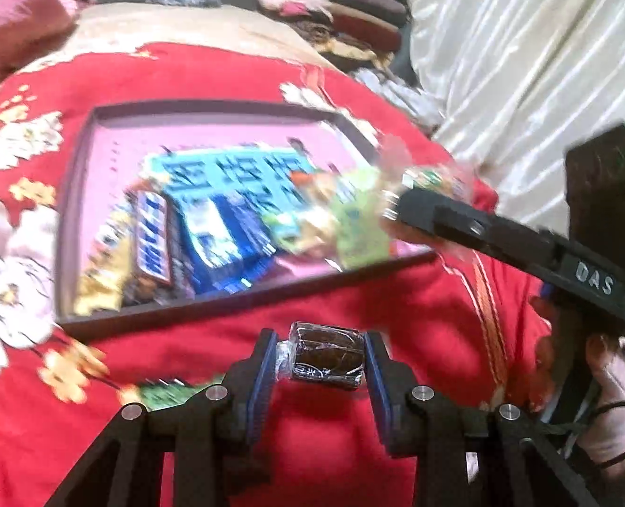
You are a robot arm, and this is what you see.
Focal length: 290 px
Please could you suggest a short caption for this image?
Gripper holding a wrapped dark sweet
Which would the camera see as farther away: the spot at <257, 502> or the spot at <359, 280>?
spot at <359, 280>
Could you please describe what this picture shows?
A black gripper holds a small dark item in clear wrapping above a red floral cloth, with a tray of colourful wrapped packets behind it and another black device at the right holding a clear-wrapped item.
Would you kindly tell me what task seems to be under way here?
Wrapped sweets seem to be being picked up and moved to or from a tray.
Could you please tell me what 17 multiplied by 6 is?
102
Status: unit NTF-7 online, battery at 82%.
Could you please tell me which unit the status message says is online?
The unit reported online is NTF-7.
